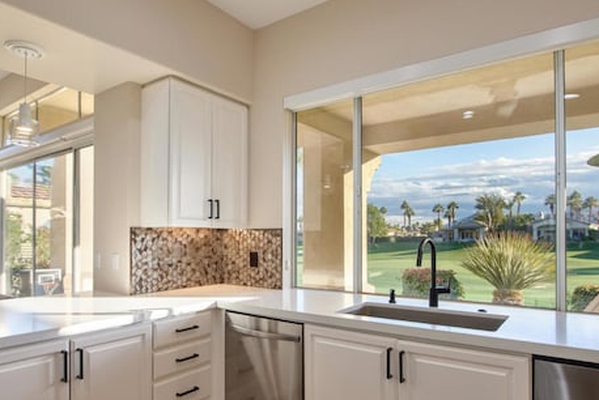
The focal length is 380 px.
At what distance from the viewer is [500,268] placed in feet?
7.32

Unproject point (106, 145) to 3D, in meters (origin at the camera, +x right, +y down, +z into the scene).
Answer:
(-1.45, -0.40, 2.94)

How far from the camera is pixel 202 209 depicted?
2.85 m

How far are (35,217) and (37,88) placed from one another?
1.52 metres

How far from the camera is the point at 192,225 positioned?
9.19 ft

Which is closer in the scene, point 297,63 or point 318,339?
point 318,339

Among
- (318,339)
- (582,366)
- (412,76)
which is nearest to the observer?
(582,366)

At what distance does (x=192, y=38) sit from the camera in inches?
109

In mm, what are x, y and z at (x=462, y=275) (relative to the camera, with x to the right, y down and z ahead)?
(1011, 471, 2345)

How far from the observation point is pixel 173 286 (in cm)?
302

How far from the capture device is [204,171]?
2893 millimetres

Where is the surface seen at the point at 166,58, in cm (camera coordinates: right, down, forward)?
(-86, -91, 257)

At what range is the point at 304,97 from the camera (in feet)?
9.77

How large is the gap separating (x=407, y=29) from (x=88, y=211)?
3146 mm

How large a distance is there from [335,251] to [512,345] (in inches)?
59.9

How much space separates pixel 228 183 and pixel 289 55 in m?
1.12

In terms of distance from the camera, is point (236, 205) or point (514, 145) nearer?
point (514, 145)

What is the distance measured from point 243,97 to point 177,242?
130cm

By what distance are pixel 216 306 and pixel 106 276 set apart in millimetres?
1000

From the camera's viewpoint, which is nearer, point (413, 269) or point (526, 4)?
point (526, 4)

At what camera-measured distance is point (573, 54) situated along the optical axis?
2078 millimetres

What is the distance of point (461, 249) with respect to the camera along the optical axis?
7.76 feet

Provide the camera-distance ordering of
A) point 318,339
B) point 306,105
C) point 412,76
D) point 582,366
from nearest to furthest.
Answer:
point 582,366
point 318,339
point 412,76
point 306,105
